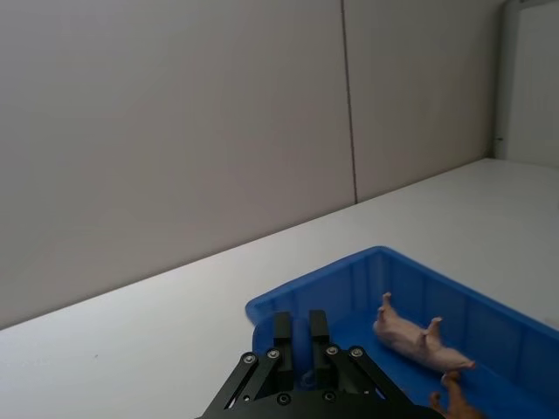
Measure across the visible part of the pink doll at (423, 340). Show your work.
Physical span: about 4.6 cm
Endpoints: (414, 360), (435, 316)
Span in the image = sqrt((435 - 414)^2 + (360 - 316)^2) = 49 px
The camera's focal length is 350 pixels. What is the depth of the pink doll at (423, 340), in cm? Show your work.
Distance = focal length * physical span / span in the image = 350 * 4.6 / 49 = 32.9 cm
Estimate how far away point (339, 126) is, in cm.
63.1
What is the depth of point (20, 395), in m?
0.326
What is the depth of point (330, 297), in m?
0.359
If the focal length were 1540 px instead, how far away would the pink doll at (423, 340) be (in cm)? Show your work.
Distance = focal length * physical span / span in the image = 1540 * 4.6 / 49 = 144.6 cm
